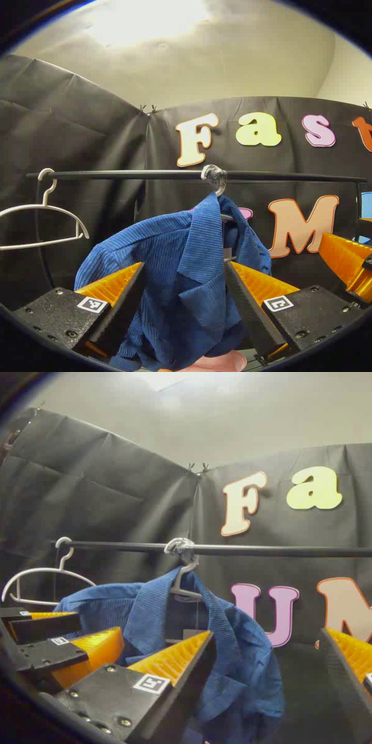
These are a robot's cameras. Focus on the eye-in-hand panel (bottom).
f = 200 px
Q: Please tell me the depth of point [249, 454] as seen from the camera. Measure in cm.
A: 105.4 cm.
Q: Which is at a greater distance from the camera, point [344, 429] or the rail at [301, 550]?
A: Point [344, 429] is the farther one.
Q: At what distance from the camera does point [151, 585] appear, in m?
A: 0.301 m.
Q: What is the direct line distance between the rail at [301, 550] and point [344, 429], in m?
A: I'd say 1.013 m.
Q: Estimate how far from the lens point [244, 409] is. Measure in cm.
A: Looks like 87.1 cm.
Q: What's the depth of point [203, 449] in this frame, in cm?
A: Approximately 123.2 cm.
